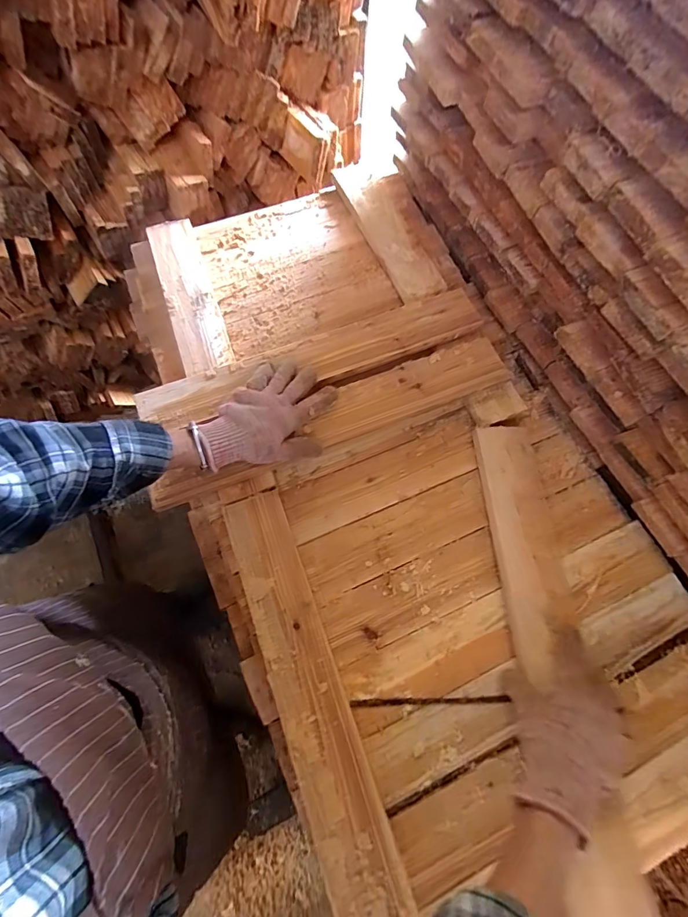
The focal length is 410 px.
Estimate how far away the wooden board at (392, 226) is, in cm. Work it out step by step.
Edge pixels: (353, 165), (424, 297)
True span: about 25.1 cm
Apparent span = sqrt((424 - 353)^2 + (297 - 165)^2) = 150 px
Distance = focal length * true span / apparent span = 410 * 25.1 / 150 = 68.6 cm
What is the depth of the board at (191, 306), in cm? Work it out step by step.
Edge pixels: (169, 222), (212, 372)
True span: about 24.0 cm
Apparent span = sqrt((212 - 169)^2 + (372 - 222)^2) = 156 px
Distance = focal length * true span / apparent span = 410 * 24.0 / 156 = 63.1 cm
